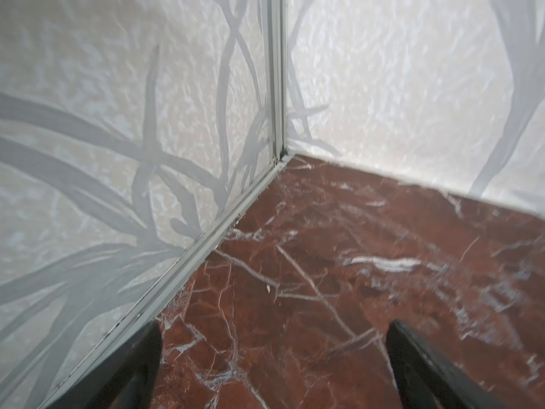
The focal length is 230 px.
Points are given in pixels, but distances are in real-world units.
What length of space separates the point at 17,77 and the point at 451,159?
0.559m

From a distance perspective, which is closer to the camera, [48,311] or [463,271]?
[48,311]

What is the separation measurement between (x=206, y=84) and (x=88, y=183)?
0.197 metres

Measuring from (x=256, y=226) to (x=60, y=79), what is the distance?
260 mm

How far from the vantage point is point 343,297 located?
271 mm

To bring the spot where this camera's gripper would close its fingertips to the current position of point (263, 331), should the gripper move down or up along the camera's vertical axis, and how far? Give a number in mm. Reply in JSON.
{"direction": "down", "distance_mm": 78}

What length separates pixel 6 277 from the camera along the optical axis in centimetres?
20.5

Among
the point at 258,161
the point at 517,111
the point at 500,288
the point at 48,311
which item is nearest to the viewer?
the point at 48,311

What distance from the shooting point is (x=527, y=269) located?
28.4 cm

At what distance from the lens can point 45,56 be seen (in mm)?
186

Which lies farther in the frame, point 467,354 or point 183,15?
point 183,15

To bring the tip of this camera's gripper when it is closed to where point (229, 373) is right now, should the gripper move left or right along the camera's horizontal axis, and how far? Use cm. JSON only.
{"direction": "left", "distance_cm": 4.2}

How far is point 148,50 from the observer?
0.252 metres

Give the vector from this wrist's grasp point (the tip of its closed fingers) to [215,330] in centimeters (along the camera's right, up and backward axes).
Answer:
(-6.2, -7.8, -15.7)

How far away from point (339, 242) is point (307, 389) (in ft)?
0.561

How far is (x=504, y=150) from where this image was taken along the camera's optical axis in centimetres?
35.8

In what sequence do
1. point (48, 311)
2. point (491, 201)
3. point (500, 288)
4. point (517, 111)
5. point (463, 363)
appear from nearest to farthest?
1. point (463, 363)
2. point (48, 311)
3. point (500, 288)
4. point (517, 111)
5. point (491, 201)

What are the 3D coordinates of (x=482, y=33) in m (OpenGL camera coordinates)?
(0.281, 0.213, -0.302)

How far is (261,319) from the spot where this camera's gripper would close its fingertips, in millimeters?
178

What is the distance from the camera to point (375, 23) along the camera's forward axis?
1.146 ft

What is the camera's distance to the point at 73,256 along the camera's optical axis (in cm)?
24.7

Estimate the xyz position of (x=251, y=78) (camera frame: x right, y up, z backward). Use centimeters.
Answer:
(-3.8, 21.3, -41.7)

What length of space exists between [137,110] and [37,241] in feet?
0.505

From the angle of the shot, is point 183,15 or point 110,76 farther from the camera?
point 183,15

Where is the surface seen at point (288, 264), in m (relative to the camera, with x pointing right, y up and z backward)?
(0.022, -0.075, -0.305)

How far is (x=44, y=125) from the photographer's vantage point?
19.7 centimetres

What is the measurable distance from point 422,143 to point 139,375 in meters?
0.483
